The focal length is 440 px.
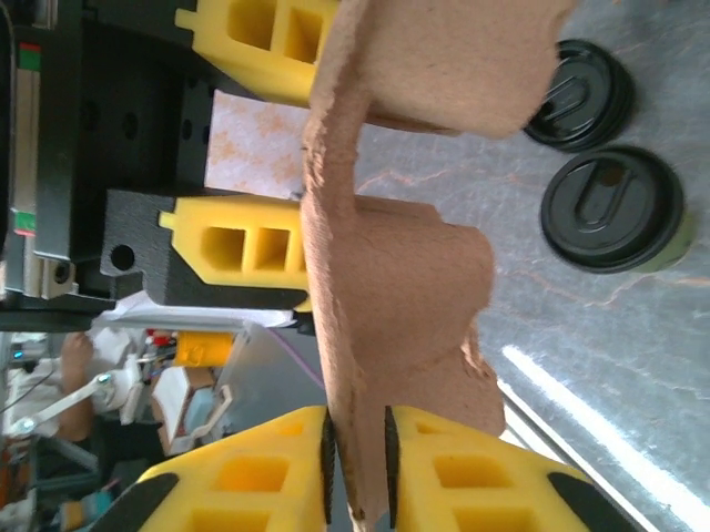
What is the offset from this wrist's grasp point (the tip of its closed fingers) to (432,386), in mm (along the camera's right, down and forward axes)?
(18, -4, 16)

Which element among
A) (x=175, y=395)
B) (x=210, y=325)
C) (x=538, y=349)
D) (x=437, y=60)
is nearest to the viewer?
(x=437, y=60)

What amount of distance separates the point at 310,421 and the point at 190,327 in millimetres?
790

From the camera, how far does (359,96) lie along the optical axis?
0.081 metres

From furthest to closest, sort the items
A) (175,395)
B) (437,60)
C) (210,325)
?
1. (175,395)
2. (210,325)
3. (437,60)

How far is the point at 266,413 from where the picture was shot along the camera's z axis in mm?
782

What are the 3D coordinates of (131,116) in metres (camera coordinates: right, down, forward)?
(-0.058, -0.037, 0.109)

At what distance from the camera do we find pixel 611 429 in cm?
36.7

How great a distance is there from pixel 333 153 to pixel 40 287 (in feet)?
0.275

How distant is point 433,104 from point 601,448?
1.293 feet

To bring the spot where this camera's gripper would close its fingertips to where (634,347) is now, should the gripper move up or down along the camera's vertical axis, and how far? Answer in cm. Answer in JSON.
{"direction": "down", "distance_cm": 3.7}

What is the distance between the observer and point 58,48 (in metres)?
0.090

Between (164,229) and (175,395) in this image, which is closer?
(164,229)

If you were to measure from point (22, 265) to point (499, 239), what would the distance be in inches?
17.31

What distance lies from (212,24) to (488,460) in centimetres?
10.0

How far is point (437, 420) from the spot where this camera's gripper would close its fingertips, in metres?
0.020

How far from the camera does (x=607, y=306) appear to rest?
384 mm

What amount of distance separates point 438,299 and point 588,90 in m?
0.367

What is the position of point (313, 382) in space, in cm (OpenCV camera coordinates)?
(-7.3, 19.2, 69.0)

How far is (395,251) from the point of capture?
91mm

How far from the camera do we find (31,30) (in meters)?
0.090

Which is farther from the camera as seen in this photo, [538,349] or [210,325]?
[210,325]

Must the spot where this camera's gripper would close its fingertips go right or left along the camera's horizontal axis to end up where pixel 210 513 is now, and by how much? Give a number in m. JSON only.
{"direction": "left", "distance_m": 0.020}

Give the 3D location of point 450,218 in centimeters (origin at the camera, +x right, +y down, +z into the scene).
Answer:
(11.2, -5.3, 53.2)

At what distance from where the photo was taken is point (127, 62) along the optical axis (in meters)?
0.103

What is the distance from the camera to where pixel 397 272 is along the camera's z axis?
0.300ft

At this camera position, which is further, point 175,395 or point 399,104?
point 175,395
